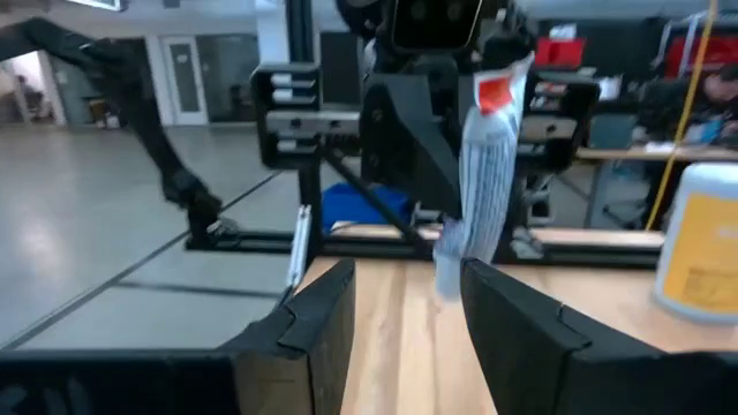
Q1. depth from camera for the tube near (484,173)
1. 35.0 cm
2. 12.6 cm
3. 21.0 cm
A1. 2.

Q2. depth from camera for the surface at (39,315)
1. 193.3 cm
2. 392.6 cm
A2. 1.

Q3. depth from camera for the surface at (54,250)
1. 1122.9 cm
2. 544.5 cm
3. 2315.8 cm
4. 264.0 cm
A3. 4.

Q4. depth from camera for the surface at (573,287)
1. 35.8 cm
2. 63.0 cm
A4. 2.

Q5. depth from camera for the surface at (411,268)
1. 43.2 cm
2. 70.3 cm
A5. 2.

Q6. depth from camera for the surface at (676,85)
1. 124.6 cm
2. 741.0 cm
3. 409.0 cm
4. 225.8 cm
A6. 4.

